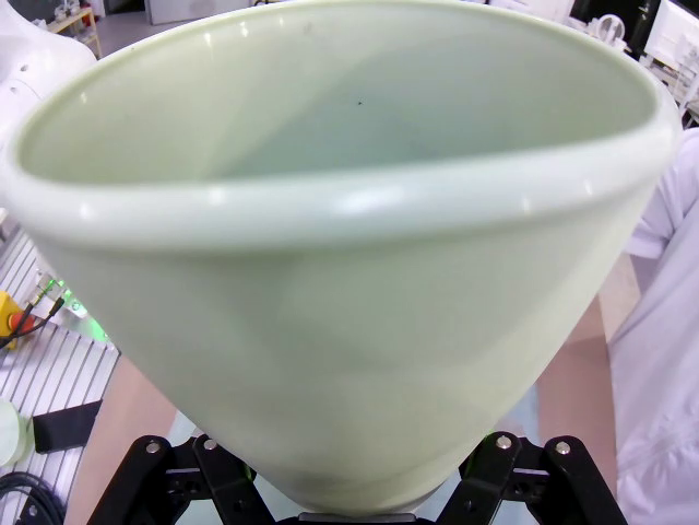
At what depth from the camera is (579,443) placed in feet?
0.285

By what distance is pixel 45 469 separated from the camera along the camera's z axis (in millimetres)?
402

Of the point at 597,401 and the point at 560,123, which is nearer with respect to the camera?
the point at 560,123

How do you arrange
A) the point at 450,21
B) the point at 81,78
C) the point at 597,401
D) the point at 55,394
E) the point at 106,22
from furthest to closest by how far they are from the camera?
1. the point at 106,22
2. the point at 55,394
3. the point at 597,401
4. the point at 450,21
5. the point at 81,78

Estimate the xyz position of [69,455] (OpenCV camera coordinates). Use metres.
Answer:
(-0.420, 0.270, 0.430)

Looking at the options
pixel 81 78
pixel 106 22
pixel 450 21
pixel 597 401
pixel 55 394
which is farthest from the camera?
pixel 106 22

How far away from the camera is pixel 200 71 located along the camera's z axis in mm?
98

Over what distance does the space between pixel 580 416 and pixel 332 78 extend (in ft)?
1.475

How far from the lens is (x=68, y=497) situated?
389 mm

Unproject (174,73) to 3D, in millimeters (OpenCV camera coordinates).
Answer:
(-50, -55, 93)

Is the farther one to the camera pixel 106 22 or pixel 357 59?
pixel 106 22

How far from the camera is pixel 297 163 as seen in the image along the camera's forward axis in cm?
12.4

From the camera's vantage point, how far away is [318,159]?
125 millimetres

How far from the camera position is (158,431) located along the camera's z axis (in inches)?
13.67

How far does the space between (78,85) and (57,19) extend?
3315 millimetres

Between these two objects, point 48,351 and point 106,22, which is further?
point 106,22

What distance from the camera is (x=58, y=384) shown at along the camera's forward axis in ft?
1.585

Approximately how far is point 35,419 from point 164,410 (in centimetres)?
31.4

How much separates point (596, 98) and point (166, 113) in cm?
10.9

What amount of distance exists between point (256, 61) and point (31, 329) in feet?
2.157

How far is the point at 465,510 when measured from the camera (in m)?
0.073

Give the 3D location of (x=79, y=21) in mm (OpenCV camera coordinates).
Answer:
(-2104, -1908, 2050)

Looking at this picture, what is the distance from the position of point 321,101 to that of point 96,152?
0.070 meters
